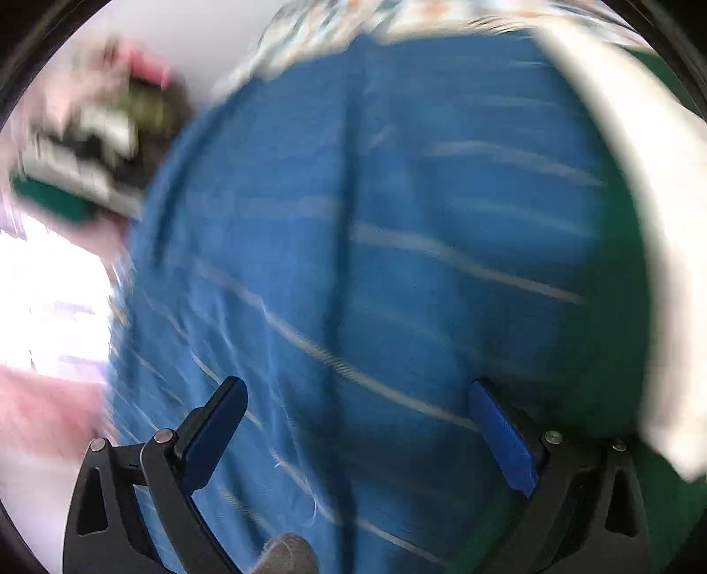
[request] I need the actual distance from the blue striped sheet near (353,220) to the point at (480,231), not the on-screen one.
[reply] Measured in 3D, the distance from the blue striped sheet near (353,220) to the point at (480,231) is 5.9 cm.
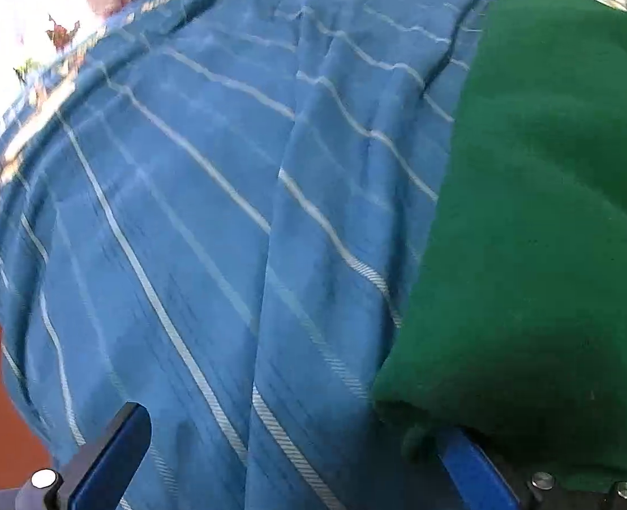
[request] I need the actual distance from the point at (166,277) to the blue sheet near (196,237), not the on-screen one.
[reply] Measured in 3D, the distance from the point at (166,277) to the blue sheet near (196,237) is 2.5 cm.
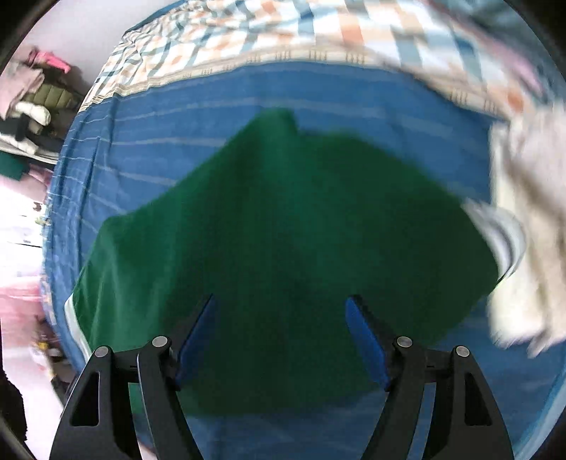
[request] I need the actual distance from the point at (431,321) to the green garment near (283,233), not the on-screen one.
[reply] Measured in 3D, the distance from the point at (431,321) to the green garment near (283,233) is 14.3 cm.
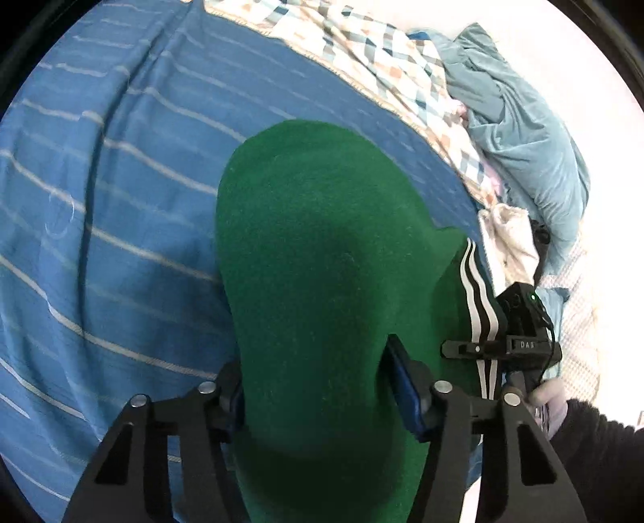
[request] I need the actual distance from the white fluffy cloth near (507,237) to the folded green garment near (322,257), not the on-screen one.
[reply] Measured in 3D, the distance from the white fluffy cloth near (507,237) to the folded green garment near (322,257) is 61.3 cm.
